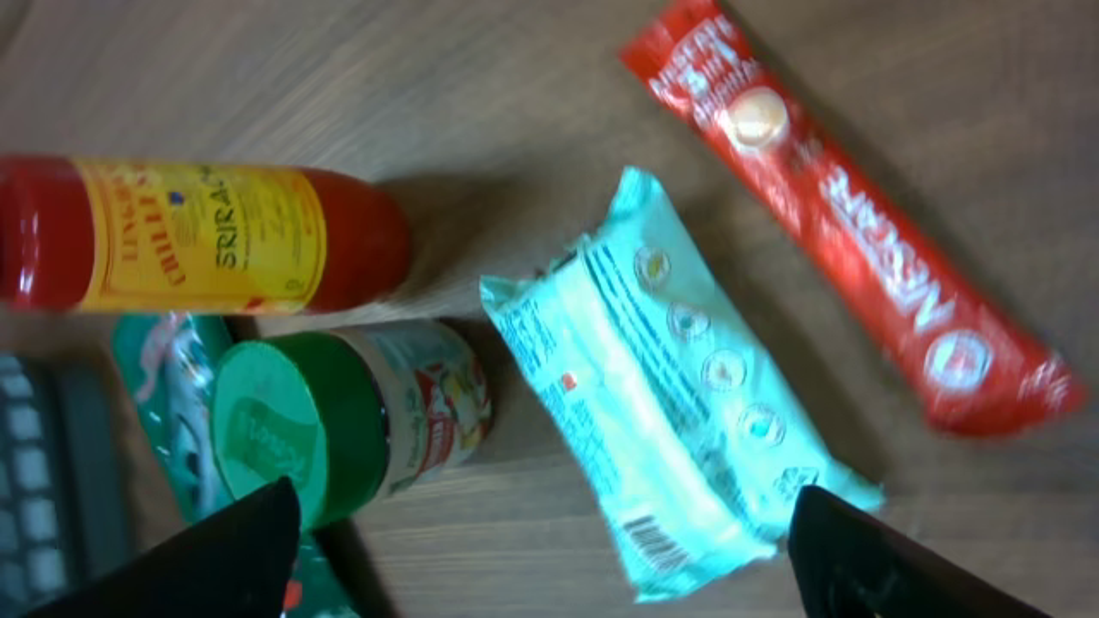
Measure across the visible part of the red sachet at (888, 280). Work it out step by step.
True span ≈ 15.2 cm
Endpoints: (646, 30), (1027, 424)
Span in pixels = sqrt((1027 - 646)^2 + (424 - 30)^2) = 548 px
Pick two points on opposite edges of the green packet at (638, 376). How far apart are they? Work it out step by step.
True span ≈ 10.6 cm
Endpoints: (557, 263), (767, 556)
Span in pixels = sqrt((767 - 557)^2 + (556 - 263)^2) = 360 px
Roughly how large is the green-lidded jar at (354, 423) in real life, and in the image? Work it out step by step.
True span ≈ 9.8 cm
Endpoints: (214, 444), (488, 405)
Span in pixels = sqrt((488 - 214)^2 + (444 - 405)^2) = 277 px
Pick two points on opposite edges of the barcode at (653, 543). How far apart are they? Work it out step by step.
True span ≈ 2.0 cm
Endpoints: (632, 520), (676, 567)
Span in pixels = sqrt((676 - 632)^2 + (567 - 520)^2) = 64 px
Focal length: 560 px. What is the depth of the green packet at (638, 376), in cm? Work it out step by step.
Depth = focal length * true span / span in pixels = 560 * 10.6 / 360 = 16.5 cm
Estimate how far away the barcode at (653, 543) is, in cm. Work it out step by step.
Depth = focal length * true span / span in pixels = 560 * 2.0 / 64 = 17.5 cm
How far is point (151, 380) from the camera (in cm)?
35.4
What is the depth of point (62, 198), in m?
0.15
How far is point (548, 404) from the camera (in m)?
0.18
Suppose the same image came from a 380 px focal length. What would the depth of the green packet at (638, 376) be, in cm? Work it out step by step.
Depth = focal length * true span / span in pixels = 380 * 10.6 / 360 = 11.2 cm
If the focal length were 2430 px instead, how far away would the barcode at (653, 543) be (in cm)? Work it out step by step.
Depth = focal length * true span / span in pixels = 2430 * 2.0 / 64 = 75.9 cm
